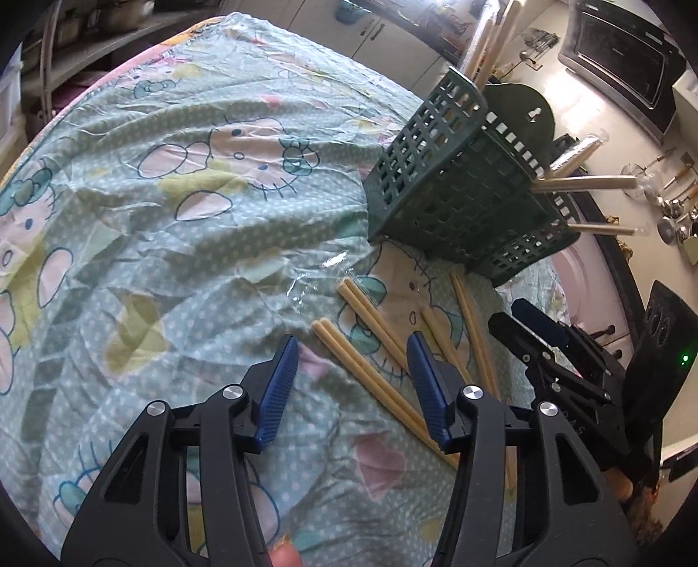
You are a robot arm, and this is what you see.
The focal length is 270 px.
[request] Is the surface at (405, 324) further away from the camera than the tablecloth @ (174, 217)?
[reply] Yes.
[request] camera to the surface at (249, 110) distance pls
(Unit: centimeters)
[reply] 18.2 centimeters.
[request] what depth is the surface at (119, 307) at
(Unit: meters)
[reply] 0.086 meters.
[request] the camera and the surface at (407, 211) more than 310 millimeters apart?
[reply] No.
